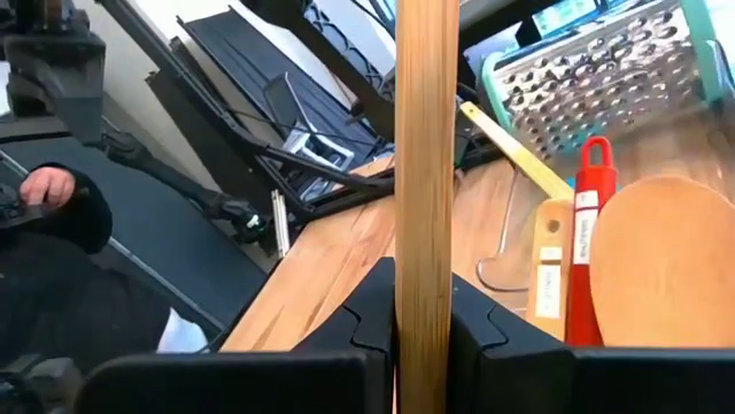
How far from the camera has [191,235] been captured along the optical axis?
2499 millimetres

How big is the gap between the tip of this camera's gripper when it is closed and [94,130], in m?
0.31

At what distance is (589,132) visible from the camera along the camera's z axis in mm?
405

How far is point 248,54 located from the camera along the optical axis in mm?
3168

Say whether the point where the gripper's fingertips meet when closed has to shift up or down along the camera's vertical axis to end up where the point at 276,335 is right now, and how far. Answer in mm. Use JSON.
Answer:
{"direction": "down", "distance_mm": 183}

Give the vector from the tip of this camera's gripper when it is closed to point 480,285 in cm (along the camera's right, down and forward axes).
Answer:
(10.9, 6.8, 30.5)

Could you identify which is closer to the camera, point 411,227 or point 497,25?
point 411,227

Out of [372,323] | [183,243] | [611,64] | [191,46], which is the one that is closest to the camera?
[372,323]

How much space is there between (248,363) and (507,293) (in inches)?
15.20

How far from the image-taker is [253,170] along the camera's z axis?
822 mm

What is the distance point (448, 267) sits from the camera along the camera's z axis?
71 mm

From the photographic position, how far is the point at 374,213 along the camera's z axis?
721 mm

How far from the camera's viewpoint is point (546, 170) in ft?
1.19

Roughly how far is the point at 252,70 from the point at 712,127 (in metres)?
3.22

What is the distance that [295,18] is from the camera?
0.49 metres

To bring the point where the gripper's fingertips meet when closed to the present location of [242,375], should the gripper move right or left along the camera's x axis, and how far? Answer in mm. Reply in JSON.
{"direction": "left", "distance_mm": 23}

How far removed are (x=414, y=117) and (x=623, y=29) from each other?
1.352 ft

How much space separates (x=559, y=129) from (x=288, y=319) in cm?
48.0

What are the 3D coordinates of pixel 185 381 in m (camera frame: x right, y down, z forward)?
(-0.018, 0.016, 0.035)

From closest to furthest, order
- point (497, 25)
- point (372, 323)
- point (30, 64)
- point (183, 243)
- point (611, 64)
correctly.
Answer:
1. point (372, 323)
2. point (30, 64)
3. point (611, 64)
4. point (497, 25)
5. point (183, 243)

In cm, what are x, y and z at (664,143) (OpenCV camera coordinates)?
(31.7, -7.1, 40.1)

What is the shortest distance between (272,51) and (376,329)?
12.503 feet

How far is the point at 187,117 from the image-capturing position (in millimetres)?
3130

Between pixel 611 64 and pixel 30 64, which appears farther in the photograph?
pixel 611 64

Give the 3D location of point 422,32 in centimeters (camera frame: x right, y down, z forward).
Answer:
(0.9, -3.2, 6.7)

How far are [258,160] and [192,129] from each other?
279.9cm

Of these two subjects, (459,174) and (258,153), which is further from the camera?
(258,153)
